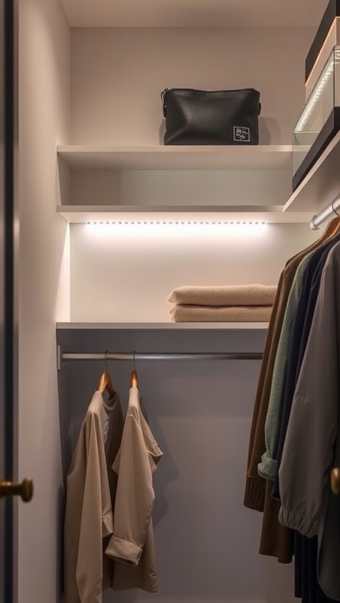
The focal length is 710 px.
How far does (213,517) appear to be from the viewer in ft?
9.65

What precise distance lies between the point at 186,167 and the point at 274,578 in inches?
68.6

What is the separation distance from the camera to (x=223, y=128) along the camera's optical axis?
2736 mm

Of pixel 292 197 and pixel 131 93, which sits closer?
pixel 292 197

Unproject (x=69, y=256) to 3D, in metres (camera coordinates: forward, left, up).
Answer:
(2.98, 0.42, 0.19)

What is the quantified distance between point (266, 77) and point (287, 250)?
72 cm

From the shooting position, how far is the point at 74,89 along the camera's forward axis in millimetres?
2945

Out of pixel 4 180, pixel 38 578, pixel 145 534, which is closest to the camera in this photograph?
pixel 4 180

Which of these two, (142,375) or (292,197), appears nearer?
(292,197)

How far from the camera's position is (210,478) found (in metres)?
2.94

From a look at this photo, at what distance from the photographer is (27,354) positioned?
2.07 metres

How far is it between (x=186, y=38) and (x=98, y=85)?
414 millimetres

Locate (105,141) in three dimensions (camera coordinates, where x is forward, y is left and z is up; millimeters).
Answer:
(2940, 266, 664)

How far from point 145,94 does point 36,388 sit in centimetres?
139

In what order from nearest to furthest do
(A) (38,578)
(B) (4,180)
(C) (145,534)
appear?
(B) (4,180) < (A) (38,578) < (C) (145,534)

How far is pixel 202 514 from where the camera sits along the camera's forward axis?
9.64 feet

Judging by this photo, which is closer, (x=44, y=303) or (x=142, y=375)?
(x=44, y=303)

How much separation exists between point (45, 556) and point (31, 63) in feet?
5.17

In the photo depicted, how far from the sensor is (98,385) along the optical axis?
115 inches

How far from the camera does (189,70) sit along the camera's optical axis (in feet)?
9.70

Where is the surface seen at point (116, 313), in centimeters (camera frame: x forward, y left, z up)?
(298, 23, -5)

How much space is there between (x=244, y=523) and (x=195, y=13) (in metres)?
2.08

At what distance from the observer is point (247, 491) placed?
2.09 meters
